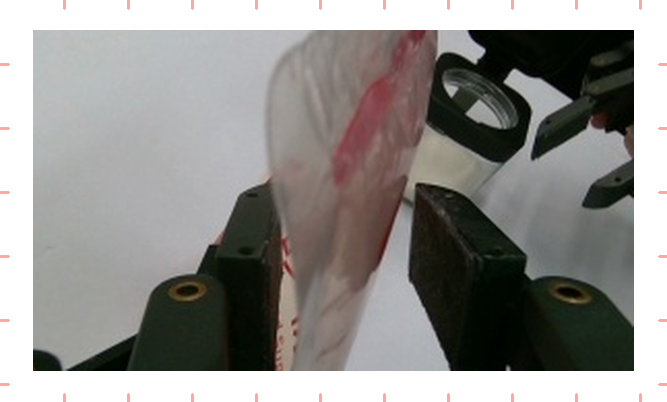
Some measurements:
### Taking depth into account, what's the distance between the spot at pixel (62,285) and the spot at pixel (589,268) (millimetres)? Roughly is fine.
378 millimeters.

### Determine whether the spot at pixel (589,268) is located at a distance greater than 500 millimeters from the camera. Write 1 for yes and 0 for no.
0

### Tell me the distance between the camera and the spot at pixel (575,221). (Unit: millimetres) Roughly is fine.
405 millimeters.

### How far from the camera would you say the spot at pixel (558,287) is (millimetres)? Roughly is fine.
76 millimeters.

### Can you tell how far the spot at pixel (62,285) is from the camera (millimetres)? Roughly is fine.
204 millimeters.

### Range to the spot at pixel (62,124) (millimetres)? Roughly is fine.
257 millimeters.

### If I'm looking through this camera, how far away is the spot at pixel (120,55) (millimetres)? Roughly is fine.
309 millimeters.

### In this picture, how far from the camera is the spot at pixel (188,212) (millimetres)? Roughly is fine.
256 millimeters.

